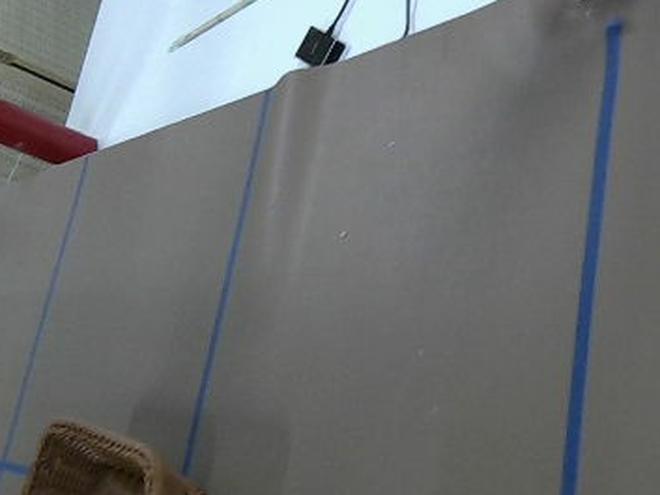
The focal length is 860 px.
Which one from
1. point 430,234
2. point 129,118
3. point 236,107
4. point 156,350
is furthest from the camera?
point 129,118

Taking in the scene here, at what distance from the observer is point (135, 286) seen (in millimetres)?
896

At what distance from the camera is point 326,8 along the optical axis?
3.155 feet

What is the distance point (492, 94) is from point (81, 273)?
1.825 ft

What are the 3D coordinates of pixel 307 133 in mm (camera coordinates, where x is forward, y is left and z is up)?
(759, 19, 100)

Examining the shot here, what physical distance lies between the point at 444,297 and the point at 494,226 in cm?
6.1

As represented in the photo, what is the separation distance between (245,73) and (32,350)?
0.401 m

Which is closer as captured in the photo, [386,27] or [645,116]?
[645,116]

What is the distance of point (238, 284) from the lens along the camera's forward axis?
0.772 m

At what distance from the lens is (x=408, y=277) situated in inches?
24.83

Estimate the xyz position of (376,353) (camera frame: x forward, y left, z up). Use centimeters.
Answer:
(62.4, -3.4, -7.7)

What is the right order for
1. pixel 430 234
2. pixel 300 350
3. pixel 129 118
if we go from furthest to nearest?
1. pixel 129 118
2. pixel 300 350
3. pixel 430 234

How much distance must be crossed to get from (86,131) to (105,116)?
53 mm

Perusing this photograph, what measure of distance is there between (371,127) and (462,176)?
124 mm

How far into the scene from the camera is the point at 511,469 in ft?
1.690

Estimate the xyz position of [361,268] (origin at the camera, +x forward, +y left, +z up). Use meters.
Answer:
(0.669, -0.025, -0.016)

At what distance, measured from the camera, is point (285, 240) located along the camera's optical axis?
752mm

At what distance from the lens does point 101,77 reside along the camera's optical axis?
134.1 centimetres

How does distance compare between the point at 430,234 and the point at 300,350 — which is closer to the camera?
the point at 430,234

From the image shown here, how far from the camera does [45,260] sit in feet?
3.496

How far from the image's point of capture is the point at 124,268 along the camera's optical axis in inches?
36.62

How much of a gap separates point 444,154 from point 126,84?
0.742 meters

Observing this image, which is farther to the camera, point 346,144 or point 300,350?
point 346,144
